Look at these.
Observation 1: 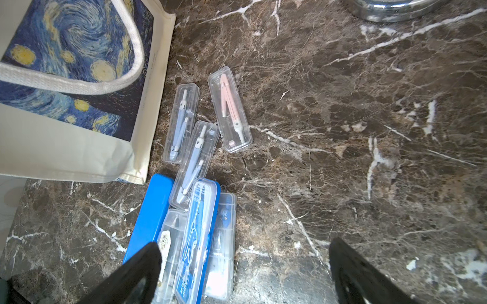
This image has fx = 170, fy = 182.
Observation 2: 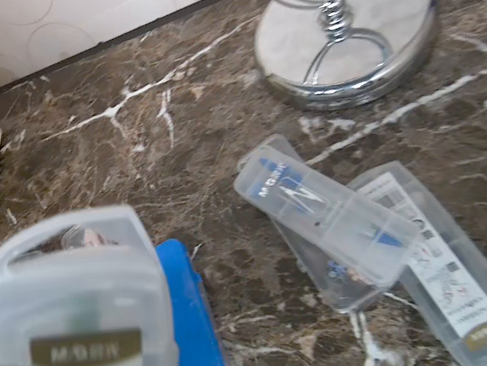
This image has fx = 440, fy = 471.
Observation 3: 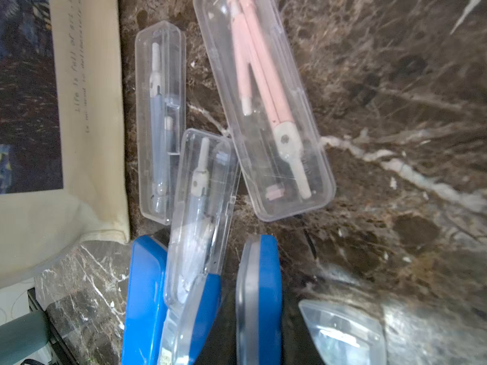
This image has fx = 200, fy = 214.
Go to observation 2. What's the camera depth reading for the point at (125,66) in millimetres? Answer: 498
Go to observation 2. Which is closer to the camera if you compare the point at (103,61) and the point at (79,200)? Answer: point at (79,200)
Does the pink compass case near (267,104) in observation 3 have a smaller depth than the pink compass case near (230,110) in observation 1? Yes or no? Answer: yes
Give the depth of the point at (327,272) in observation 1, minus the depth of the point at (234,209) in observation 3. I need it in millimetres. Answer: 57
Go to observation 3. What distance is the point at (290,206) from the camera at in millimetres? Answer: 110
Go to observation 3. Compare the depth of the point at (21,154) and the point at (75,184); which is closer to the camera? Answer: point at (21,154)
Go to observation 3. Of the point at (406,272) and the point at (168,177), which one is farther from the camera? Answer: point at (168,177)
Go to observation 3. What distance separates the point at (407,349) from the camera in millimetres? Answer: 91
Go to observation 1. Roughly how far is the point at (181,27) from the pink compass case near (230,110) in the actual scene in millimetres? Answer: 251
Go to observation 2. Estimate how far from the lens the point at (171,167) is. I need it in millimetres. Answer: 419
